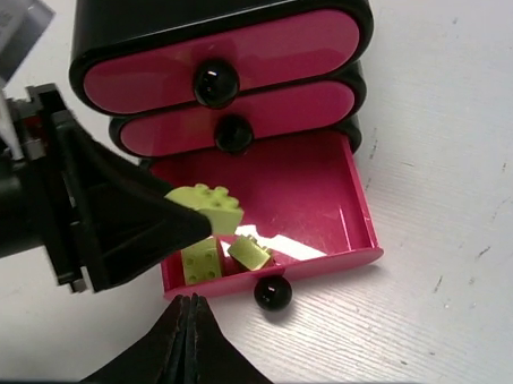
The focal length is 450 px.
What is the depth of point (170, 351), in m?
0.10
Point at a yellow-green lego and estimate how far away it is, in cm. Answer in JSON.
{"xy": [215, 204], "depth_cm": 29.9}
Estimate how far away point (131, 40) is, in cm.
26.7
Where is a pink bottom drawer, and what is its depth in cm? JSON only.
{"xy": [296, 187], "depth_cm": 39.6}
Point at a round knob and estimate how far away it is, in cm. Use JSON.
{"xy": [215, 77], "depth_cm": 26.9}
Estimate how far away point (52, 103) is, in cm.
24.6
